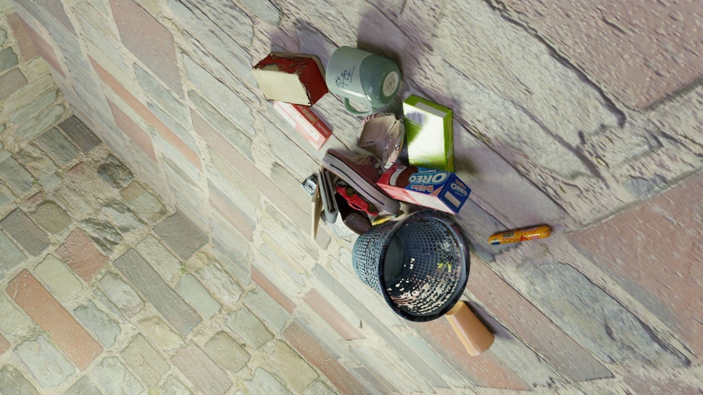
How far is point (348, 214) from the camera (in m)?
1.227
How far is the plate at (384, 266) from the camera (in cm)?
129.3
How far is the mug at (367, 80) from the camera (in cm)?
85.8
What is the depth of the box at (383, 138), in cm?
94.4
